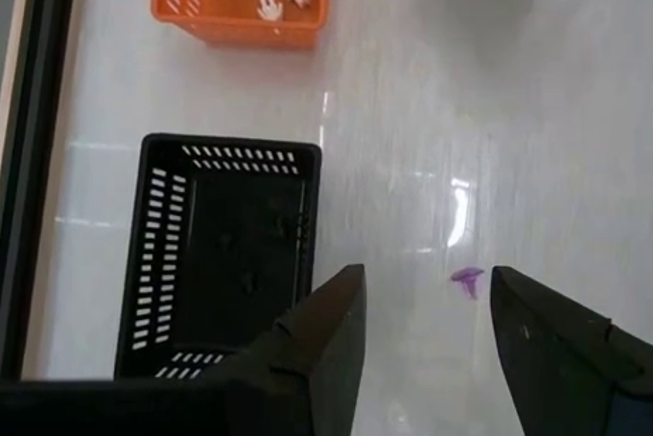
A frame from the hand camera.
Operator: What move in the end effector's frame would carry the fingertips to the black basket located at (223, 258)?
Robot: The fingertips will meet the black basket located at (223, 258) after a gripper-frame move of 13.0 cm to the left, 9.2 cm down and 19.9 cm forward.
